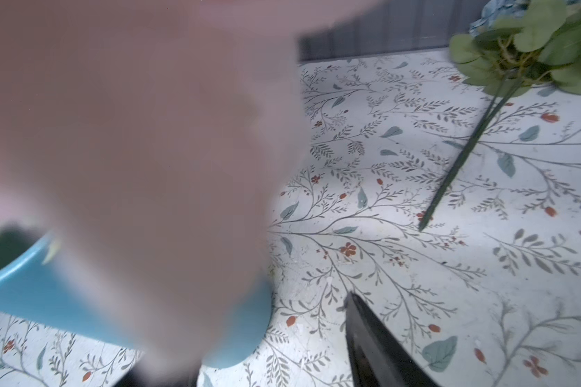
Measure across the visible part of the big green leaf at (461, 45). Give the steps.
Actual size ≈ 4.4 cm
Edge pixels: (456, 34), (468, 62)
Apparent size = √((468 - 456)² + (62 - 34)²) = 30 px
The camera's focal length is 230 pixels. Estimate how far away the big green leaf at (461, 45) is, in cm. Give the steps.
Distance from the camera = focal length × actual size / apparent size = 230 × 4.4 / 30 = 33.7 cm
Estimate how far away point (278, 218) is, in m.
0.32
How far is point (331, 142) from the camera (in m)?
0.37
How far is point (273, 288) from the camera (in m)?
0.26
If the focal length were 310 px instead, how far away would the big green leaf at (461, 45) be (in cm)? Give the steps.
Distance from the camera = focal length × actual size / apparent size = 310 × 4.4 / 30 = 45.5 cm
